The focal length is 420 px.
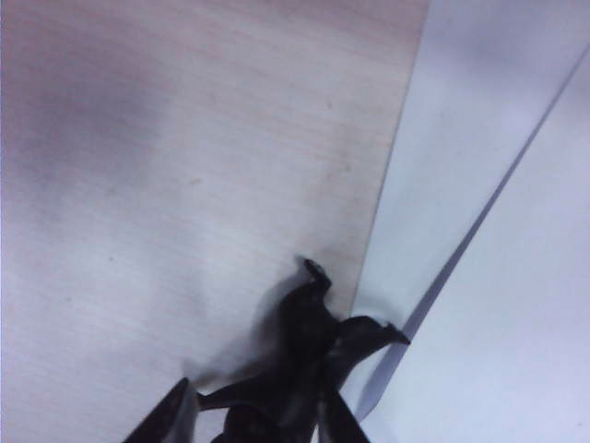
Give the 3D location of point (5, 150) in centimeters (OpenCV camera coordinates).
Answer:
(-7.3, -1.7, 10.5)

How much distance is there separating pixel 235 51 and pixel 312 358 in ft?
0.259

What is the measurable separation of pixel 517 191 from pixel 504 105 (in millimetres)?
23

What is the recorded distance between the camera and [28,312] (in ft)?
0.380

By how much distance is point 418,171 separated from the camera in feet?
0.356

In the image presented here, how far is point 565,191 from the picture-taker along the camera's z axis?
111 millimetres

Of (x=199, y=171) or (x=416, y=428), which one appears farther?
(x=416, y=428)

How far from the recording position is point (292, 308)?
11.3 cm

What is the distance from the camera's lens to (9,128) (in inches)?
4.08

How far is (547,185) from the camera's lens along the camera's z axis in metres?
0.110

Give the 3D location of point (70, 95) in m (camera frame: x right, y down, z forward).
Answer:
(-0.056, -0.030, 0.102)

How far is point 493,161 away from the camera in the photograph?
10.8 centimetres

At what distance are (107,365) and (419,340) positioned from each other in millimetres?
90

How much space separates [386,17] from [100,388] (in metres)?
0.126

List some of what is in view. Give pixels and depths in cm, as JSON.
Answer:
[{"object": "tiny black doll", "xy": [304, 351], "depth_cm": 10.9}]

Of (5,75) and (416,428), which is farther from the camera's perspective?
(416,428)

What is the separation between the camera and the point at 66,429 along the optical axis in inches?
4.95
